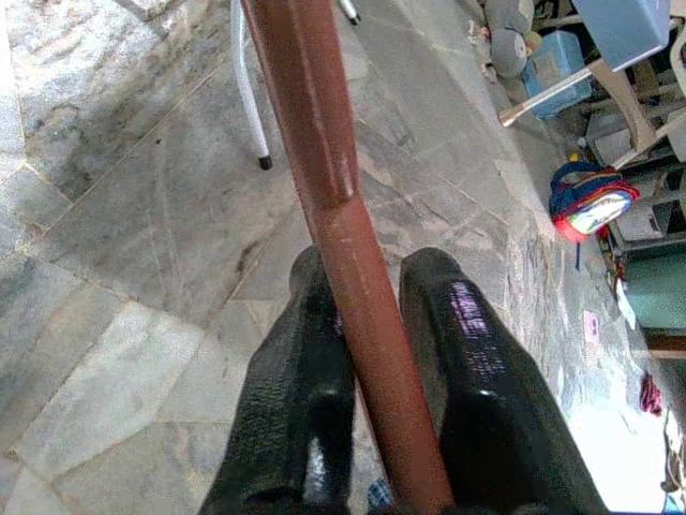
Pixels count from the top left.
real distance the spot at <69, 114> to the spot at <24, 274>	0.285 m
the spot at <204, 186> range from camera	0.876 m
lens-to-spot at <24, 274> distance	0.678 m
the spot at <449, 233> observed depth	1.338 m
